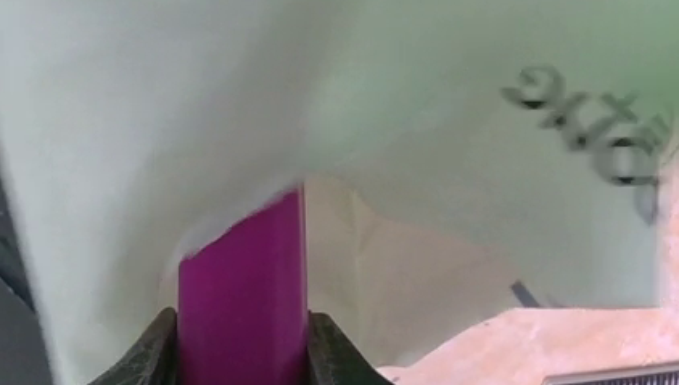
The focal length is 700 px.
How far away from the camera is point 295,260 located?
0.397ft

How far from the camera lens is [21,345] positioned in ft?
1.194

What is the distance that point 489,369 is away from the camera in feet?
1.587

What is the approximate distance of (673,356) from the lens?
1.732 ft

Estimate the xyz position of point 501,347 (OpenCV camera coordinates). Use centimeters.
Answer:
(10.7, 10.4, 47.3)

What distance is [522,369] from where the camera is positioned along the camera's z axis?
0.493m

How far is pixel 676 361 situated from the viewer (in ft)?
1.747

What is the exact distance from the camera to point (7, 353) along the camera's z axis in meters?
0.365

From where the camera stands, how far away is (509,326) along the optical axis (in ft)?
1.518

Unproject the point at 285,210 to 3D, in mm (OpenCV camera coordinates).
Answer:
(-9, 3, 119)

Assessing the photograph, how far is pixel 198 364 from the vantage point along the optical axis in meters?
0.114
